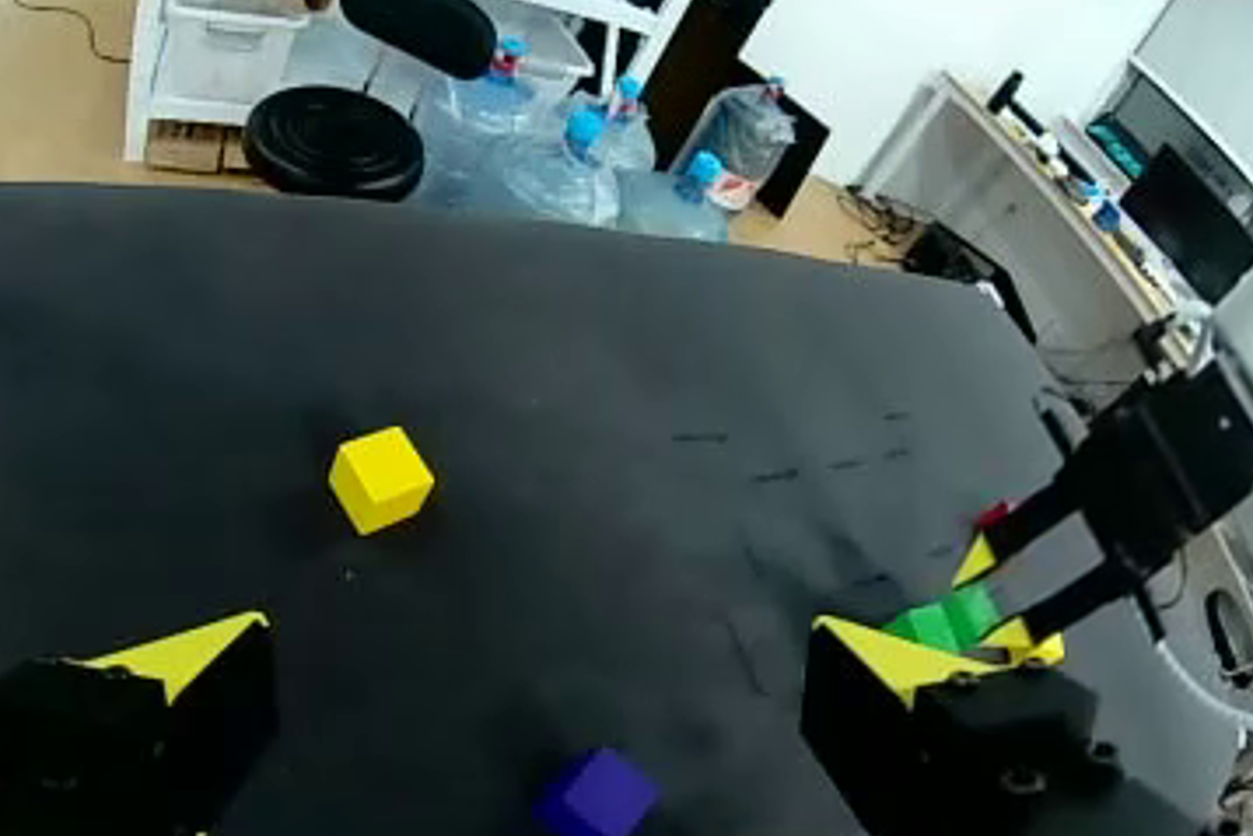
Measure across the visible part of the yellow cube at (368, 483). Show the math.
Real size ≈ 3.8 cm
Edge pixels: (338, 499), (419, 458)
Size in pixels = √((419 - 338)² + (499 - 458)²) = 91 px
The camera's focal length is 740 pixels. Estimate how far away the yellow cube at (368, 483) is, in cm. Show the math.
Distance = focal length × real size / size in pixels = 740 × 3.8 / 91 = 30.9 cm
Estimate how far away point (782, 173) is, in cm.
227.9
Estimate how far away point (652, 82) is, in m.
1.87
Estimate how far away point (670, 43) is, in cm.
178.3
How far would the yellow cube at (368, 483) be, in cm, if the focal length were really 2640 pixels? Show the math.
Distance = focal length × real size / size in pixels = 2640 × 3.8 / 91 = 110.2 cm
